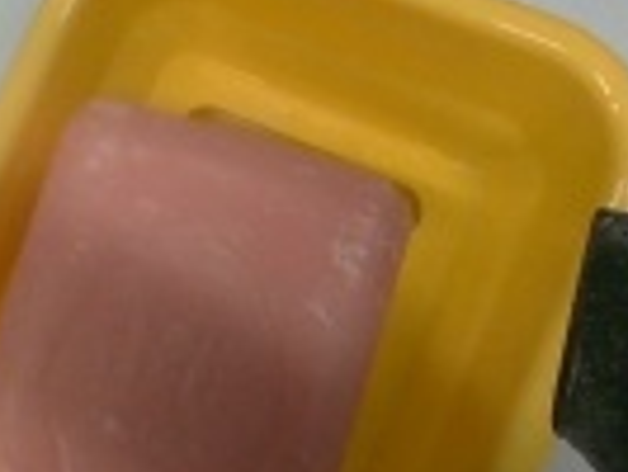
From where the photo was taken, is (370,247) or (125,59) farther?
(125,59)

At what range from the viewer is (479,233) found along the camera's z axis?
0.179 meters

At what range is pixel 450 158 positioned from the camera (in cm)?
18.2

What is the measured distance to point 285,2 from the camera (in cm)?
16.8

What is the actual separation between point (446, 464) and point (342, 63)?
0.216 ft

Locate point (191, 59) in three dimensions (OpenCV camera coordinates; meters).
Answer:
(-0.021, -0.031, 0.178)

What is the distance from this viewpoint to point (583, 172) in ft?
0.536

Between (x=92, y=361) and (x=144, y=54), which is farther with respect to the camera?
(x=144, y=54)

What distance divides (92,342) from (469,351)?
0.199 ft

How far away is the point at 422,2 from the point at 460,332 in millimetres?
52

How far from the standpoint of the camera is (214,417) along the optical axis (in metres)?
0.140

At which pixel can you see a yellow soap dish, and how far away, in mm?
(573,77), 161 mm

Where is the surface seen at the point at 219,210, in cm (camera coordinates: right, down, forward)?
(-1.3, -0.4, 14.5)

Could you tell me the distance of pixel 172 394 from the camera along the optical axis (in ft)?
0.459

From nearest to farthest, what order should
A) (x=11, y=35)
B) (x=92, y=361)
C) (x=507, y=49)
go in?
(x=92, y=361)
(x=507, y=49)
(x=11, y=35)

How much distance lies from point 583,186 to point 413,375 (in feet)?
0.127

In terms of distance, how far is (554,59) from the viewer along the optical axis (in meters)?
0.160

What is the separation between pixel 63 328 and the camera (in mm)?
140
